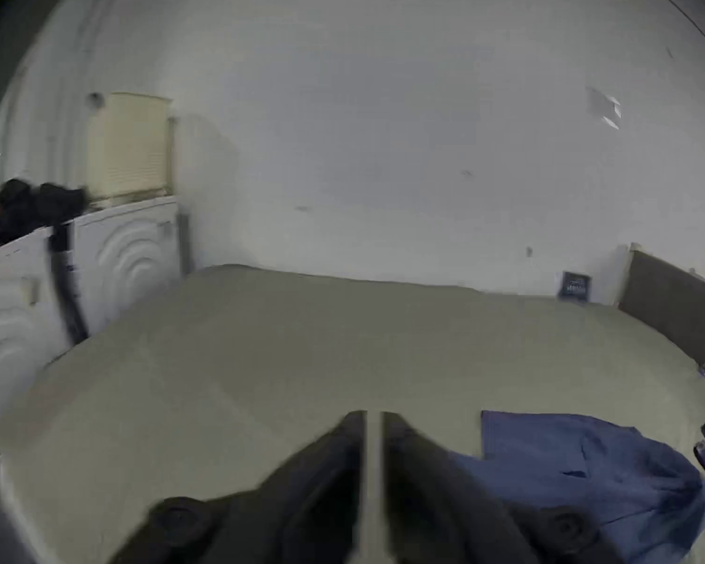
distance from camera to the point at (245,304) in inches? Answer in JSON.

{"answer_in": 30.3}

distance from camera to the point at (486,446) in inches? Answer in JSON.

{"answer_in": 12.3}

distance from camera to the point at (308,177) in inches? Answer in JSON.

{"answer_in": 40.5}

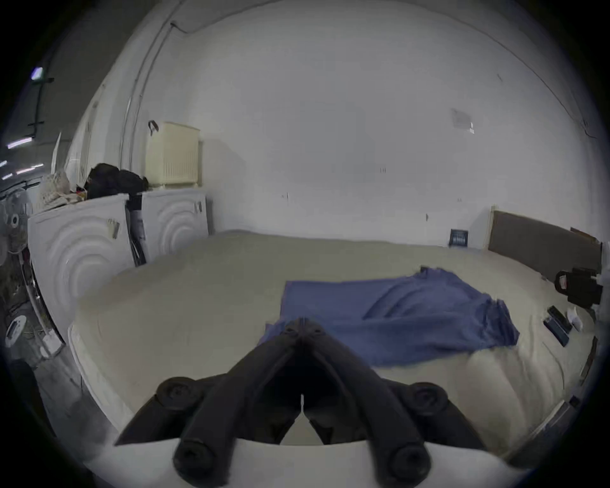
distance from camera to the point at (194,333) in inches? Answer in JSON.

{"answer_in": 12.0}

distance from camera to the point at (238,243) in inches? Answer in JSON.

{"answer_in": 38.0}

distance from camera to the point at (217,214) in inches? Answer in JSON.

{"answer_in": 52.5}

